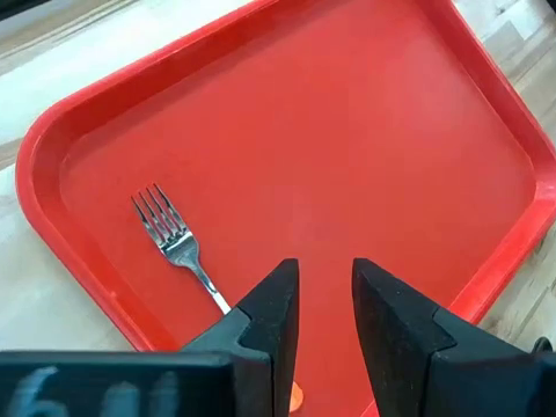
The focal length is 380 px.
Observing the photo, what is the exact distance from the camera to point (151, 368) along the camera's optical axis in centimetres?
3.5

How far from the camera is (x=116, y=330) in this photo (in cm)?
26.9

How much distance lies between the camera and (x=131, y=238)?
0.282 meters

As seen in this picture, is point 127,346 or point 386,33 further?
point 386,33

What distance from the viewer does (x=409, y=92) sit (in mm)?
388

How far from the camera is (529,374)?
3.7 centimetres

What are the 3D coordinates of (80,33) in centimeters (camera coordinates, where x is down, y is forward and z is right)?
(-13.8, 30.0, -15.5)

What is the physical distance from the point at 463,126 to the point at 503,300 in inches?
7.48

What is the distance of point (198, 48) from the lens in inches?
12.11

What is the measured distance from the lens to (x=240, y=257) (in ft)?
0.995

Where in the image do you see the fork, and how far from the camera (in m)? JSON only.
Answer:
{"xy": [180, 241], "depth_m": 0.288}

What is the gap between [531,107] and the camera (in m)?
0.444

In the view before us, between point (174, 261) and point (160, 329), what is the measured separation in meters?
0.050

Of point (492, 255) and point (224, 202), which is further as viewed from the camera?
point (492, 255)

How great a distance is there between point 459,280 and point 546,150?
0.191m

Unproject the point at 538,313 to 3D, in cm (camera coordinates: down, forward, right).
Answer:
(11.3, 38.7, 28.0)

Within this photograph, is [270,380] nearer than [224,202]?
Yes

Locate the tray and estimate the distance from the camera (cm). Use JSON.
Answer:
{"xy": [409, 139], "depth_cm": 37.7}

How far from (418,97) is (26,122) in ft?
1.160
